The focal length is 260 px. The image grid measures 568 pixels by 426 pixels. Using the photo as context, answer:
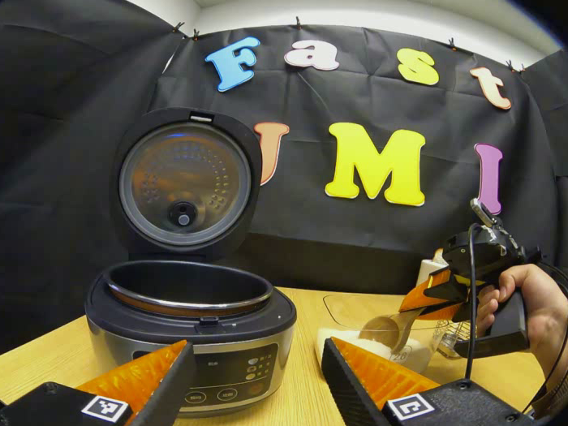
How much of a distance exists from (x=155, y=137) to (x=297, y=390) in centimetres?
40.5

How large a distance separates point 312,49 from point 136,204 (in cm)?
91.3

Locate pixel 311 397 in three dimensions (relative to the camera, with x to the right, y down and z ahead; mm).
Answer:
(40, 249, 235)

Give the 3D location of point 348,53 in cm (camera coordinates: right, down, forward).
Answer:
(25.5, -69.0, 77.7)

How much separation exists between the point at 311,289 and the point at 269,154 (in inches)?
19.05

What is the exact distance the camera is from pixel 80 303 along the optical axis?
60.9 cm

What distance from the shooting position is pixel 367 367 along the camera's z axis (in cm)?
9.6

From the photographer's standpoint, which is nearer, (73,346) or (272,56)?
(73,346)

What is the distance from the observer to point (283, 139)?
0.782 m

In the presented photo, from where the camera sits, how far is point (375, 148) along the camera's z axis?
2.427 ft

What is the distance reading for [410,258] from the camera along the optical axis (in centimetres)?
72.0

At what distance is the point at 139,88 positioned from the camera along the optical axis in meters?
0.785

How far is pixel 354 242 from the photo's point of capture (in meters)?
0.729

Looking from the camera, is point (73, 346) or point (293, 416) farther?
point (73, 346)

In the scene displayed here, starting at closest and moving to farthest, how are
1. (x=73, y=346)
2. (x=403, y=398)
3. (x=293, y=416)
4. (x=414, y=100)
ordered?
1. (x=403, y=398)
2. (x=293, y=416)
3. (x=73, y=346)
4. (x=414, y=100)

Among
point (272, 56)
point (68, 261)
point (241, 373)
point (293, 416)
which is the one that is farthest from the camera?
point (272, 56)

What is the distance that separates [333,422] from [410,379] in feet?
0.657

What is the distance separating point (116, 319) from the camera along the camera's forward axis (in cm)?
14.1

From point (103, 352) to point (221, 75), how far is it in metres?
1.034

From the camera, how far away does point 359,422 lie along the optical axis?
0.064 m

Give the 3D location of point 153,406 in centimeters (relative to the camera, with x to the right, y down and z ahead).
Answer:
(-4.8, 8.1, 6.1)

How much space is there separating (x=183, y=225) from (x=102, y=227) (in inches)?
23.30

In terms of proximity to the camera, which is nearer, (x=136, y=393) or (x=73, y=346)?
(x=136, y=393)
